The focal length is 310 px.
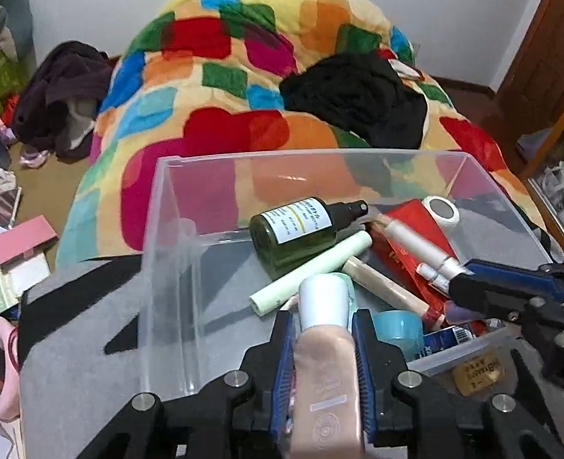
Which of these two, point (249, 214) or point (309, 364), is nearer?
point (309, 364)

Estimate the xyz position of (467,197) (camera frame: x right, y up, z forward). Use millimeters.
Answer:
(167, 30, 244)

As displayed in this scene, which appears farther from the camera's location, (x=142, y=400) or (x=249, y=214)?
(x=249, y=214)

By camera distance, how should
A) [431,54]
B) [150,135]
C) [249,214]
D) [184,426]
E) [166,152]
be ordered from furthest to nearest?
[431,54]
[150,135]
[166,152]
[249,214]
[184,426]

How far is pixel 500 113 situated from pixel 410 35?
938 mm

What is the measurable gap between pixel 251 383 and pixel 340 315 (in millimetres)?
45

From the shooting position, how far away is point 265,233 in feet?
0.674

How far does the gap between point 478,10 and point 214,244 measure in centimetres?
223.7

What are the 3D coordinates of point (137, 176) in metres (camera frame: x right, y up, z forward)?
(-0.188, 0.068, 0.365)

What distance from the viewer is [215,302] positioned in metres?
0.213

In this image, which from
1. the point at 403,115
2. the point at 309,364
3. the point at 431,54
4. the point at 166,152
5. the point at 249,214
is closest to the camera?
the point at 309,364

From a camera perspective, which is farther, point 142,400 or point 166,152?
point 166,152

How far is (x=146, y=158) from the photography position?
15.02 inches

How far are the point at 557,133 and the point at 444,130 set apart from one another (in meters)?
0.966

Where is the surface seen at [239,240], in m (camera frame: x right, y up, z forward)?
(-0.035, -0.009, 0.249)

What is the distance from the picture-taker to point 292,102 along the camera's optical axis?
0.583 metres

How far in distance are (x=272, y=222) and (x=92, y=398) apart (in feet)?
0.568

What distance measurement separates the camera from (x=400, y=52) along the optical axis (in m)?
0.791

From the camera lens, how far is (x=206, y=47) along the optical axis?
583 millimetres

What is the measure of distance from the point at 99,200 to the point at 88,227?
1.57 inches

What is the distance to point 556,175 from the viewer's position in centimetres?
106.5

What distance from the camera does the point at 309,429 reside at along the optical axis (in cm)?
7.4

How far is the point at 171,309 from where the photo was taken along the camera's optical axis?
0.168 metres
